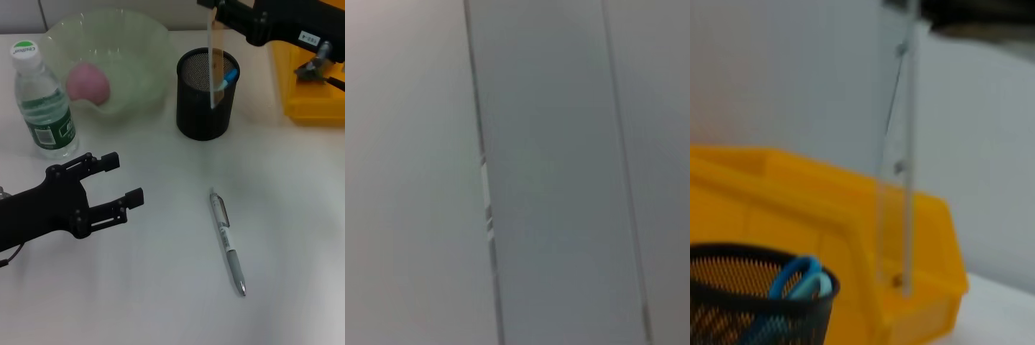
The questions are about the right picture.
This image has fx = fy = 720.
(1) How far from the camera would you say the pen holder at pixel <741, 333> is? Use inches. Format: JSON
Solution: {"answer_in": 12.6}
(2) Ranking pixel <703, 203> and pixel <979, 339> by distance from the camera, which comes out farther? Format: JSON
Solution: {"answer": "pixel <979, 339>"}
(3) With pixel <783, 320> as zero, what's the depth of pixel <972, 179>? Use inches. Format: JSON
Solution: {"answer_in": 21.9}
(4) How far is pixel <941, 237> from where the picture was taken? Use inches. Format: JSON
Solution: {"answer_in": 22.3}
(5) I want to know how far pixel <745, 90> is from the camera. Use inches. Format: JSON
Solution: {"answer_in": 25.5}
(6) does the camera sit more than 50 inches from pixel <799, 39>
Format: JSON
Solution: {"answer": false}
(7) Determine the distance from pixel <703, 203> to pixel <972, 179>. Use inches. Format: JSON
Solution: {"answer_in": 17.0}
